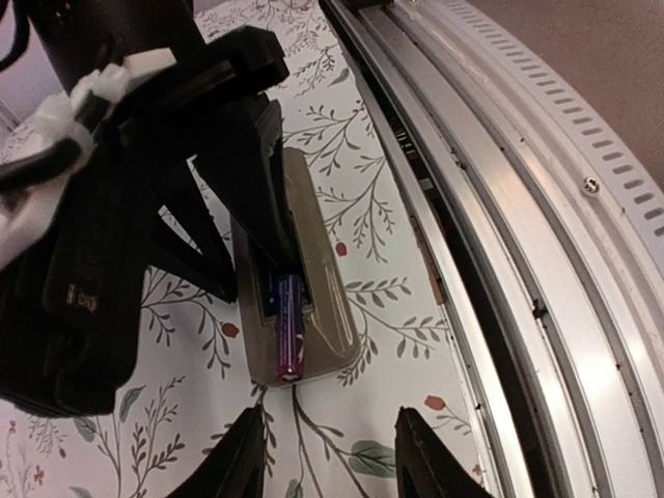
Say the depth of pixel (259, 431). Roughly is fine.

Roughly 3 inches.

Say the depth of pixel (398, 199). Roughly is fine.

Roughly 7 inches.

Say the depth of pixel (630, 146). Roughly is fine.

Roughly 6 inches.

